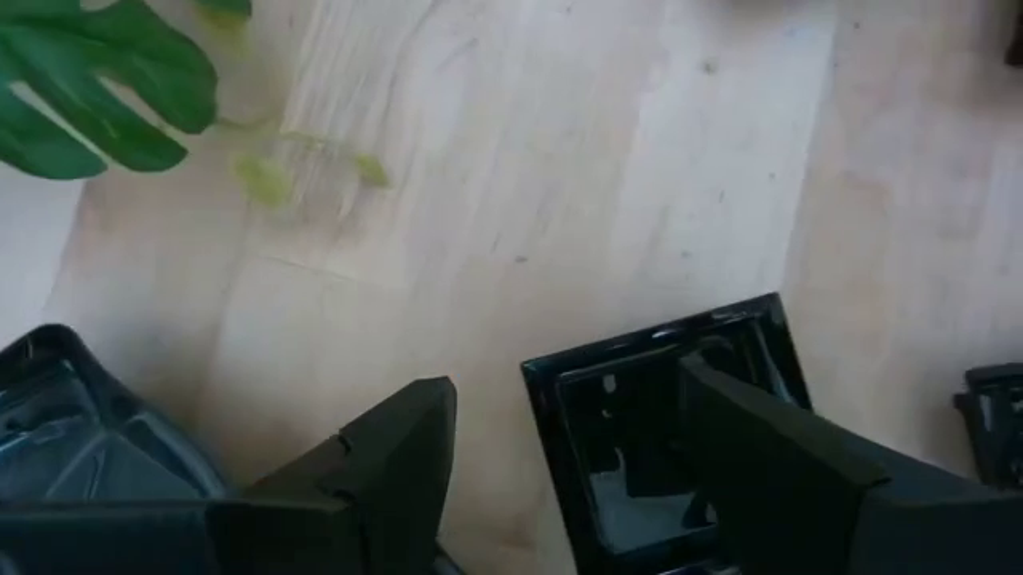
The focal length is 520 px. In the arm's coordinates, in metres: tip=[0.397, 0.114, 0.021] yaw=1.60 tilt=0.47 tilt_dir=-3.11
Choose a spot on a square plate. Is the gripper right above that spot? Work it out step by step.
Square plate: pixel (624, 419)
Where the gripper would land: (561, 381)
Gap right in the image: about 0.014 m
Gap up in the image: about -0.008 m
Image right, in the arm's axes = (cos(yaw), sin(yaw)) = (cos(1.60), sin(1.60)) = (-0.029, 1.000)
Image up, in the arm's axes = (-sin(yaw), cos(yaw)) = (-1.000, -0.029)
Move = gap right * image right + gap up * image up = 0.014 * (-0.029, 1.000) + (-0.008) * (-1.000, -0.029) = (0.008, 0.014) m
Goal = tip + move = (0.397, 0.114) + (0.008, 0.014) = (0.405, 0.128) m
Length of the move = sqrt(0.008^2 + 0.014^2) = 0.016 m
Lined up (within 0.02 m)? 0.016 < 0.02, so yes
